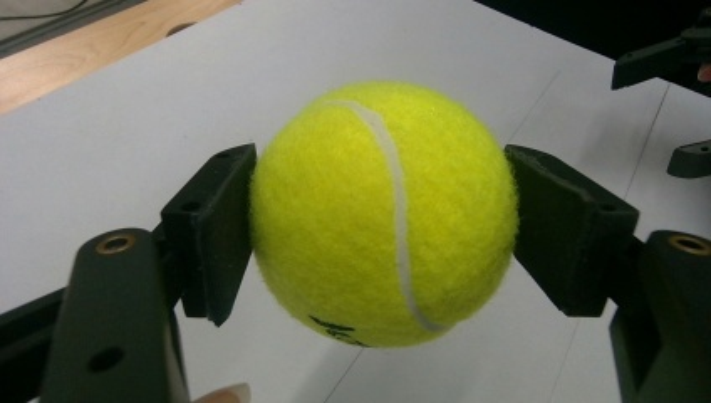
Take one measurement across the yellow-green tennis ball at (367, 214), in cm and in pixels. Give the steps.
Actual size ~ 6.5 cm
Edges: (251, 219), (514, 209)
Apparent size = sqrt((514 - 251)**2 + (219 - 209)**2) = 263 px
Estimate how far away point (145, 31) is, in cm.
37.2
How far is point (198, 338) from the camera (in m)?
0.187
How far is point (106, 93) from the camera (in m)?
0.280
